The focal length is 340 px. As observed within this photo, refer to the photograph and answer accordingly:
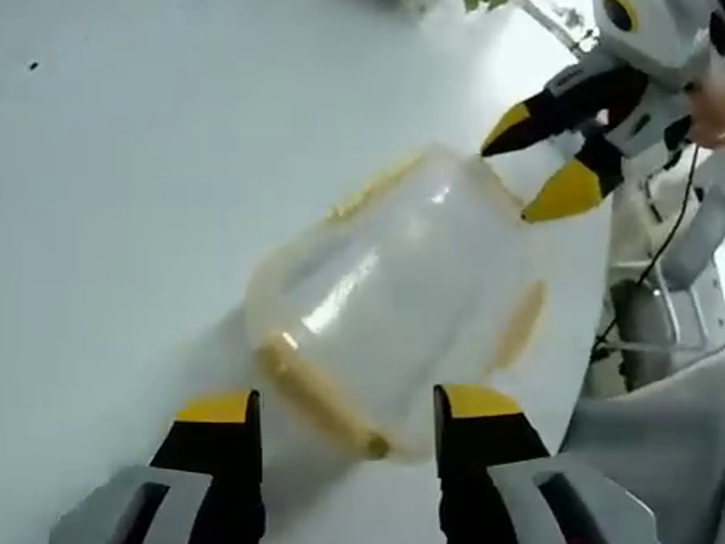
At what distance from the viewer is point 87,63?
0.618 feet

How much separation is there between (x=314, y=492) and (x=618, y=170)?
0.245 meters

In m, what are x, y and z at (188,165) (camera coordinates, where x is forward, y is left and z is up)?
(0.203, 0.120, 0.070)

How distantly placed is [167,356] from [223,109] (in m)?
0.190

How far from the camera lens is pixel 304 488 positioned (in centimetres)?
16.1

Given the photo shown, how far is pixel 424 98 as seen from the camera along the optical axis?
0.350 meters

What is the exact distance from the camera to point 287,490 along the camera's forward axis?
157 millimetres

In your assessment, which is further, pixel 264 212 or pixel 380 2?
pixel 380 2

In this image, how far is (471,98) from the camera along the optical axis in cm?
40.2

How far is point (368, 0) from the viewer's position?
430mm

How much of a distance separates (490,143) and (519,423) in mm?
195

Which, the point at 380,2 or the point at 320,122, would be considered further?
the point at 380,2

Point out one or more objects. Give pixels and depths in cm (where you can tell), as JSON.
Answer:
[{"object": "clear plastic food container", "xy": [386, 287]}, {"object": "white round table", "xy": [68, 167], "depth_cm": 16.1}]

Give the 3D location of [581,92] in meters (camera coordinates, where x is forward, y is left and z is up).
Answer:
(0.170, -0.151, 0.115)

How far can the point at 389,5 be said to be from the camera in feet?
1.485

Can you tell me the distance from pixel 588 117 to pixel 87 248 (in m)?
0.340

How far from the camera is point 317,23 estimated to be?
338 millimetres

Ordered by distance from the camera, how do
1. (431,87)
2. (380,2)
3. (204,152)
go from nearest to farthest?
(204,152), (431,87), (380,2)
